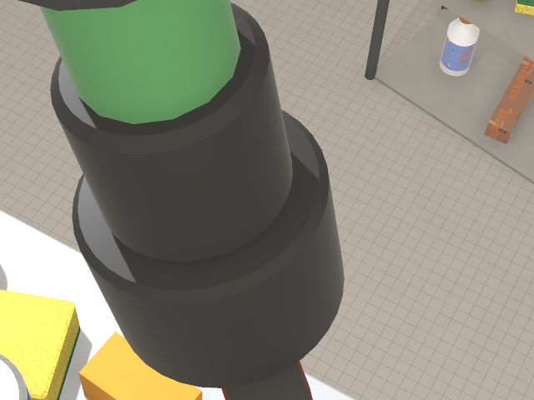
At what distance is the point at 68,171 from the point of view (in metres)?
1.871

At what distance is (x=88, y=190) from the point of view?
296 millimetres

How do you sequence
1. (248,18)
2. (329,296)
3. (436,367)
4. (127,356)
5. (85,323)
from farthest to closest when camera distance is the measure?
(436,367)
(85,323)
(127,356)
(329,296)
(248,18)

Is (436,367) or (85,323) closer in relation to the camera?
(85,323)

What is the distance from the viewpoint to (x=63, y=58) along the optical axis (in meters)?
0.237

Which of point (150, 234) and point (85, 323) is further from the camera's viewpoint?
point (85, 323)

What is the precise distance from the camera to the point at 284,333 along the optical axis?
29.5cm

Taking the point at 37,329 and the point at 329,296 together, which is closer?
the point at 329,296

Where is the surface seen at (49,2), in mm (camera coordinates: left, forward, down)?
(42, 200, -38)

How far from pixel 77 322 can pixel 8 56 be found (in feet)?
4.615

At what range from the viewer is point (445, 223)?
183.7 centimetres

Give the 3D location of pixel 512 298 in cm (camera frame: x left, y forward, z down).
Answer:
(-41.6, 175.6, 16.8)

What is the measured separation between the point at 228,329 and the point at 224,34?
8.7cm

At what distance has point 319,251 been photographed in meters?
0.287

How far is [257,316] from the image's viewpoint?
0.925ft

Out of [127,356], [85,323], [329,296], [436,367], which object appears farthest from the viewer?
[436,367]

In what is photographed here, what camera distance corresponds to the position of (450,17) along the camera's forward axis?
2.117 m

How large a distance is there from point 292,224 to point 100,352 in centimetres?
42.7

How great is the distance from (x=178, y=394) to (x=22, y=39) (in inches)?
59.58

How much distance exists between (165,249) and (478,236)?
1.607m

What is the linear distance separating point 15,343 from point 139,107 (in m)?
0.481

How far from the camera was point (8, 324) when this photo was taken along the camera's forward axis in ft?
2.261

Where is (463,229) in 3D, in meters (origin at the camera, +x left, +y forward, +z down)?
(-0.347, 1.832, 0.052)
